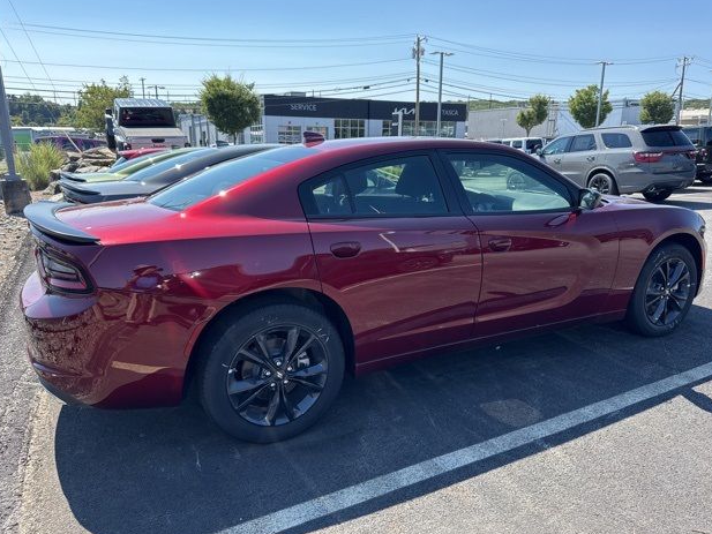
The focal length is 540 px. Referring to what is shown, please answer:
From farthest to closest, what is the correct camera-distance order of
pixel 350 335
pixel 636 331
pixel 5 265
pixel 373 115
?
pixel 373 115 → pixel 5 265 → pixel 636 331 → pixel 350 335

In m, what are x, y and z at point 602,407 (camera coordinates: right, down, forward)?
(1.51, 0.86, 3.29)

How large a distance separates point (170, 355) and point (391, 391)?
152 centimetres

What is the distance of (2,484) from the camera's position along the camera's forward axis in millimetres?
2598

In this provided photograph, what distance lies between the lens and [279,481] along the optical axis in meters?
2.65

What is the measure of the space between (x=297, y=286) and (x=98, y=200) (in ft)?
14.7

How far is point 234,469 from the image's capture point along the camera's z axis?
2.73 metres

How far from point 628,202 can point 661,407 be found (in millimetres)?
1752

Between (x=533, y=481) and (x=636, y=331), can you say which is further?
(x=636, y=331)

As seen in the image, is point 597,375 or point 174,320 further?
point 597,375

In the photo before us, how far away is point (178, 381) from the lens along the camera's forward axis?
106 inches

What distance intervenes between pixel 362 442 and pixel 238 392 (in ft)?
2.42

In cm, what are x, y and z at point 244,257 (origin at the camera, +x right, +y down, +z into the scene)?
(-55, -5, 267)

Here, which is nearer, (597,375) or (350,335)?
(350,335)

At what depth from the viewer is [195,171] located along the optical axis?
6968 millimetres

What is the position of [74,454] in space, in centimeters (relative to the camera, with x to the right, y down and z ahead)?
(-149, 100, 285)

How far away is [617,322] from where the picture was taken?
4.69 m

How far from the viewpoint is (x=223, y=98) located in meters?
36.3

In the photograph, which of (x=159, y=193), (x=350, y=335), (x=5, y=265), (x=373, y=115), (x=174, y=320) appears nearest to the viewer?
(x=174, y=320)

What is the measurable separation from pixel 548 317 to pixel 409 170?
1.46m

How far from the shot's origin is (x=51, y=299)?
2642mm

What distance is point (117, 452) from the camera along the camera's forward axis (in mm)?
2877

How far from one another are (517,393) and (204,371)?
1.98 metres
